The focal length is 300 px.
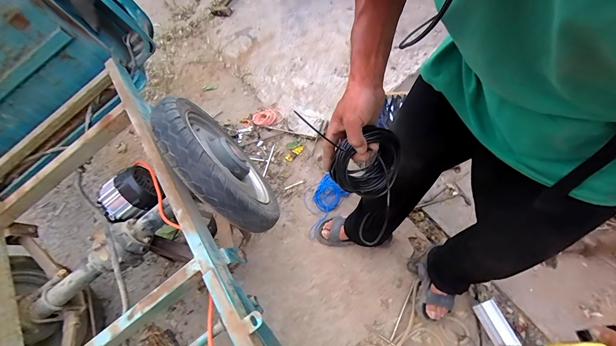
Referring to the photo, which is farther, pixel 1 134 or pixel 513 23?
pixel 1 134

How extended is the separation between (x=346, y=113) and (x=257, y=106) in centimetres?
123.0

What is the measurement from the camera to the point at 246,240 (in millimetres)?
1148

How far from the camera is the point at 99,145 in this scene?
0.841 metres

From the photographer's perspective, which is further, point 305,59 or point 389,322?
point 305,59

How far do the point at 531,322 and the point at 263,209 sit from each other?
39.15 inches

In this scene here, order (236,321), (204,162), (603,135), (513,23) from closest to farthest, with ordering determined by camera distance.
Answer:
(513,23), (603,135), (236,321), (204,162)

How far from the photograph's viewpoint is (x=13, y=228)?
0.879m

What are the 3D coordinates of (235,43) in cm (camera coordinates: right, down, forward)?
(-45.7, -81.9, 186.8)

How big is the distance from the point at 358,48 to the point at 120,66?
2.604ft

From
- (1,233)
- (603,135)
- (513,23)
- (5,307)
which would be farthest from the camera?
(1,233)

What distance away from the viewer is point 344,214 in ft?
3.966

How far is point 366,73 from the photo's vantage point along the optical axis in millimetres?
439

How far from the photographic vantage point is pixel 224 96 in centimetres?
162.5

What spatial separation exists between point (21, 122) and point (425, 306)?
1.408 metres

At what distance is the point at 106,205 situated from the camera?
81.1 cm

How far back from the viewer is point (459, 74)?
53.1 centimetres

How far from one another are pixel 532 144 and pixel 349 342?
824 millimetres

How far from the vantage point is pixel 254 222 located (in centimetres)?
68.8

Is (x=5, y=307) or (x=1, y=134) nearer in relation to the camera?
(x=5, y=307)

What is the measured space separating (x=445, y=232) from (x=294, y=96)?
37.68 inches

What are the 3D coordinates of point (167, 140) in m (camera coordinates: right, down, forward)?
(-0.289, -0.068, 0.610)

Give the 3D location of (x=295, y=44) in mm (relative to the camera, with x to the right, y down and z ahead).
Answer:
(-71, -756, 1740)
